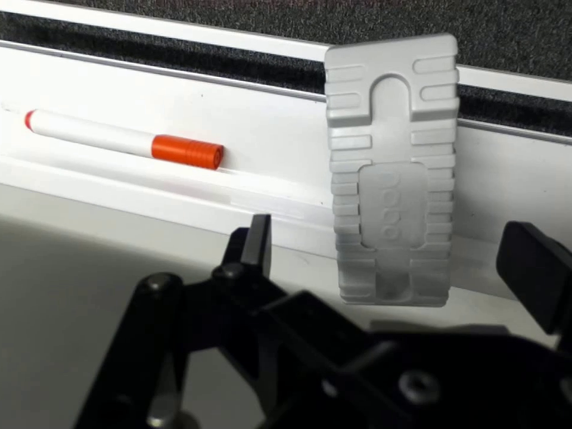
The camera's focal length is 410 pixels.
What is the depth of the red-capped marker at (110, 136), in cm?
27.9
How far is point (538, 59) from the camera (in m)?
0.78
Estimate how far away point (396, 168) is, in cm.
17.5
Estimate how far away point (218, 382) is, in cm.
46.7
